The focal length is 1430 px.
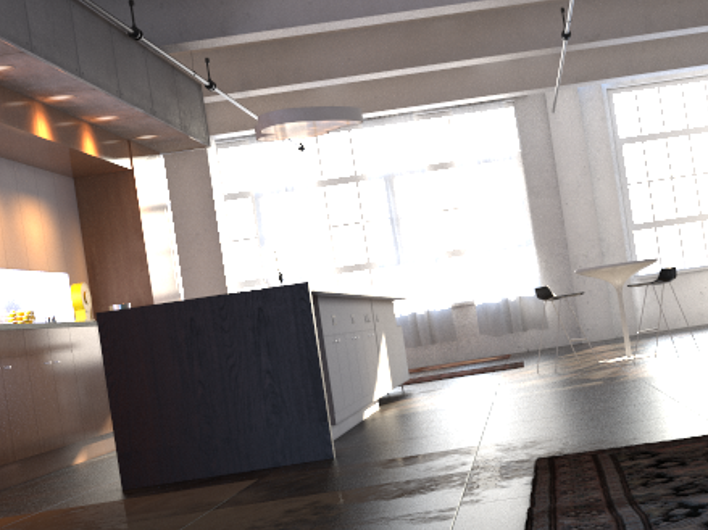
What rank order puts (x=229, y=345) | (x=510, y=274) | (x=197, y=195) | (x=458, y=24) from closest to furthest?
(x=229, y=345) → (x=458, y=24) → (x=197, y=195) → (x=510, y=274)

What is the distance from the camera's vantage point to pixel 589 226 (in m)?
21.1

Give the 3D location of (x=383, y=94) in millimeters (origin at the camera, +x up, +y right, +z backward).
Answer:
(2229, 390, -18865)

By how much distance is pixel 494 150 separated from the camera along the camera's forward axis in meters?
21.4

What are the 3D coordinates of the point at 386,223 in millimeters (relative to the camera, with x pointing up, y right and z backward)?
(625, 492, -21532)

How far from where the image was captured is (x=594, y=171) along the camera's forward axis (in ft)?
69.7

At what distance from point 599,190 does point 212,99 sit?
7133 millimetres

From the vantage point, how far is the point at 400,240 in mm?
21532

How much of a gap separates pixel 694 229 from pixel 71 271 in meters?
11.2

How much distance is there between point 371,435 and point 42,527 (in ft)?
9.22

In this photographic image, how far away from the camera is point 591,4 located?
51.6ft

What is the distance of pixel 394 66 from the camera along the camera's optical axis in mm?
15985

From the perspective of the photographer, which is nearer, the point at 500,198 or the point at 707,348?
the point at 707,348

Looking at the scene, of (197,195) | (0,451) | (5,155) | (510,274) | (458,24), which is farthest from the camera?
(510,274)

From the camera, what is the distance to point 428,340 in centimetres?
2119

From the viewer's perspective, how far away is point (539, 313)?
21.0m

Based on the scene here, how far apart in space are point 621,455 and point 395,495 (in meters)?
0.90

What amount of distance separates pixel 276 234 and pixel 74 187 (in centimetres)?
822

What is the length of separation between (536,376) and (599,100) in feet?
29.3

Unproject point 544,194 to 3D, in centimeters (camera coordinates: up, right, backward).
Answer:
(107, 284, -2132)

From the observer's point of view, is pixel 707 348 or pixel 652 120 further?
pixel 652 120

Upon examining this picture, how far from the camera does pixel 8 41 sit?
361 inches

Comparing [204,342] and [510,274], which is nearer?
[204,342]
